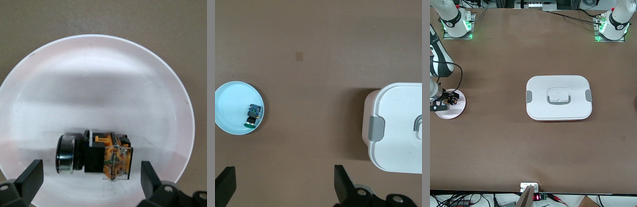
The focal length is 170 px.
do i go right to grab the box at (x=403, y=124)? Yes.
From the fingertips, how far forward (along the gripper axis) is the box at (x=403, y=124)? 26.3 cm.
